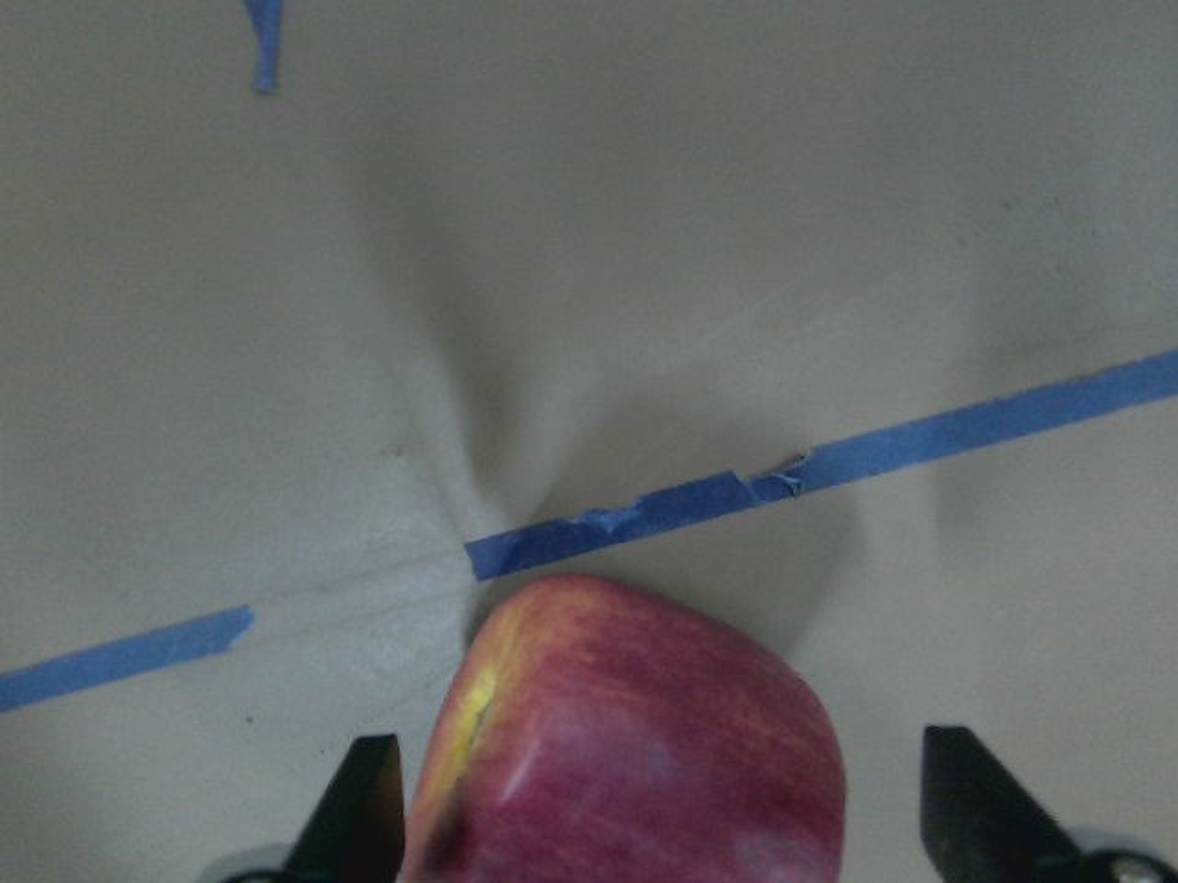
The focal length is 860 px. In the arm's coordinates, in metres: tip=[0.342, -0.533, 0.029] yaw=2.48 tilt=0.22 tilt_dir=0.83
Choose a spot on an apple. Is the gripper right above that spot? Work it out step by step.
Apple: pixel (623, 740)
Where the gripper would land: (655, 749)
Error right in the picture ~ -0.006 m
Error up in the picture ~ 0.016 m
Picture right, in the arm's axes = (cos(yaw), sin(yaw)) = (cos(2.48), sin(2.48)) = (-0.789, 0.614)
Picture up, in the arm's axes = (-sin(yaw), cos(yaw)) = (-0.614, -0.789)
Move = error right * picture right + error up * picture up = -0.006 * (-0.789, 0.614) + 0.016 * (-0.614, -0.789) = (-0.005, -0.016) m
New position = tip + move = (0.342, -0.533) + (-0.005, -0.016) = (0.337, -0.549) m
Distance to move = sqrt((-0.005)**2 + (-0.016)**2) = 0.017 m
Lined up (within 0.02 m)? 0.017 < 0.02, so yes
